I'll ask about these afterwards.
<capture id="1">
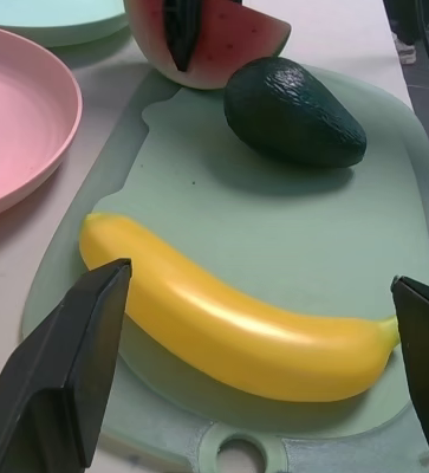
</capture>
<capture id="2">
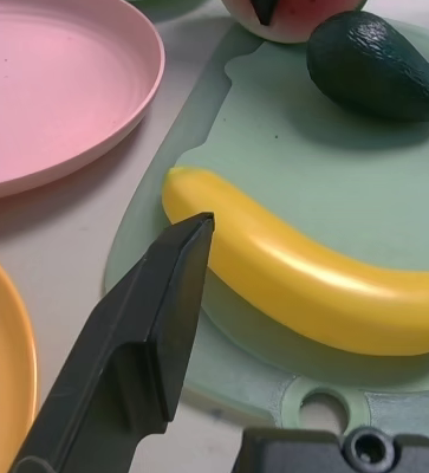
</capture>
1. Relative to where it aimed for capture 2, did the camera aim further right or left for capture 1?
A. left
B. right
B.
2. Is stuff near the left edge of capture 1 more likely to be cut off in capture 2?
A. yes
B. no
B.
